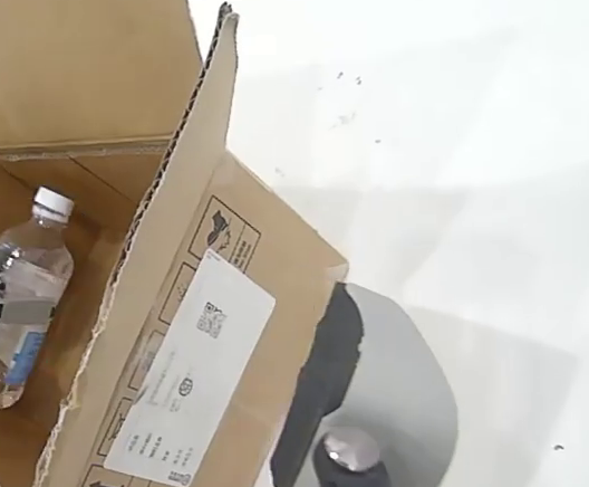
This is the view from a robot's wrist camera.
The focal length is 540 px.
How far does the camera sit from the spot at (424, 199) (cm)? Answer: Approx. 40.5 centimeters.
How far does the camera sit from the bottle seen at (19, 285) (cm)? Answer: Approx. 37.2 centimeters.
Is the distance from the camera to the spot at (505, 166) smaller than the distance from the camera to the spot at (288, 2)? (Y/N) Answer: Y.
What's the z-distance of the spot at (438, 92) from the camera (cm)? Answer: Approx. 43.6 centimeters.
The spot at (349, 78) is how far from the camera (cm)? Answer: Approx. 48.5 centimeters.
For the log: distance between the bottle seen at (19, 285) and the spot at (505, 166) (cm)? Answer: Approx. 34.3 centimeters.
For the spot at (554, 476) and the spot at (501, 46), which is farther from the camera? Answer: The spot at (501, 46).
